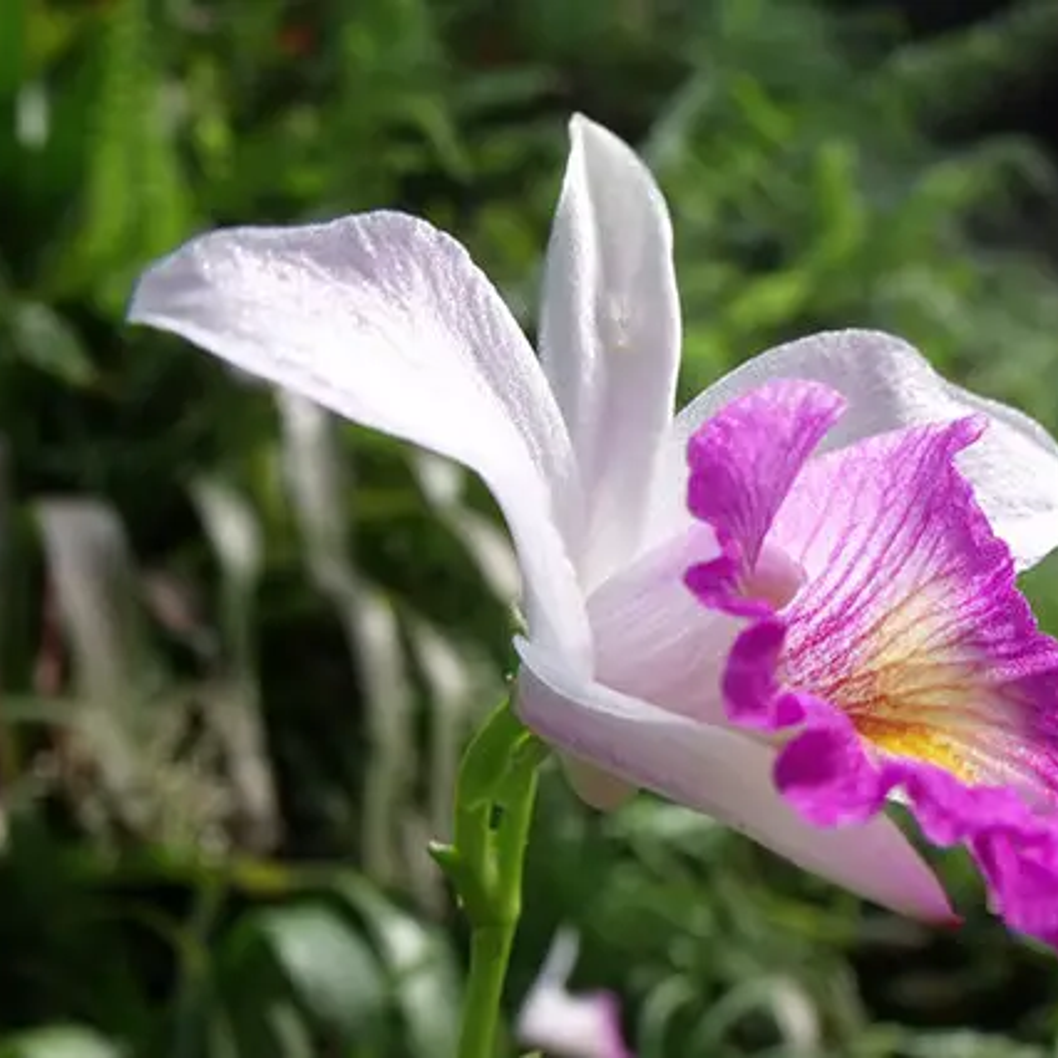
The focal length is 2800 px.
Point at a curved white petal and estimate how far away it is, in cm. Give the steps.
Pixel: (612, 339)
Opposite edges: (607, 130), (612, 567)
Apparent span = √((612 − 607)² + (567 − 130)²) = 437 px
Real span ≈ 3.0 cm
Depth = focal length × real span ÷ apparent span = 2800 × 3.0 ÷ 437 = 19.2 cm
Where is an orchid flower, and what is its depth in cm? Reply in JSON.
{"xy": [748, 565], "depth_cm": 18.0}
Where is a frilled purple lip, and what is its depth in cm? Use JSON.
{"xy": [940, 689], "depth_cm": 18.5}
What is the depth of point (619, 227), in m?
0.196
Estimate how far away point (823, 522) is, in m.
0.188
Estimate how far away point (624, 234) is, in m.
0.196
